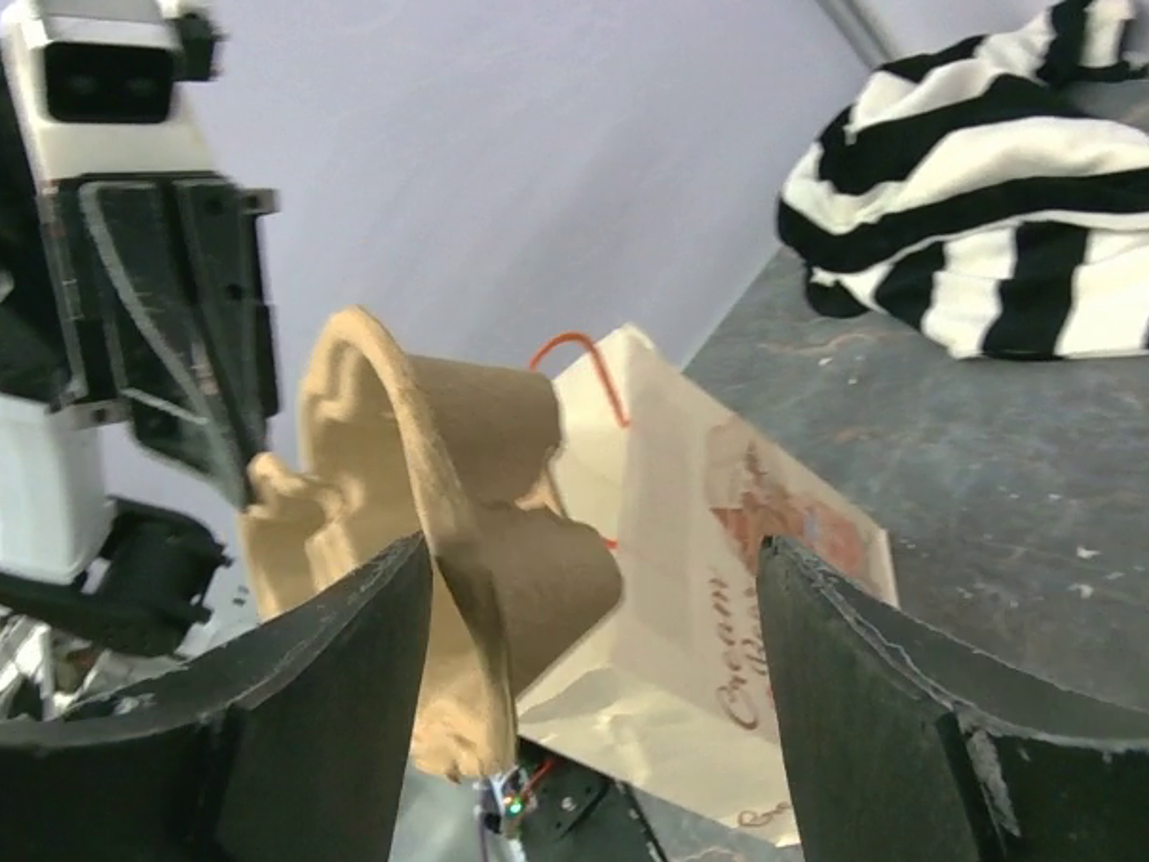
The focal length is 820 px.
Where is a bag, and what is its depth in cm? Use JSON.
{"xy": [648, 703], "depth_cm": 36.9}
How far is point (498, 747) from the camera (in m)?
0.161
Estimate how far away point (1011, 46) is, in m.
0.690
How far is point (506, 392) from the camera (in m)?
0.183
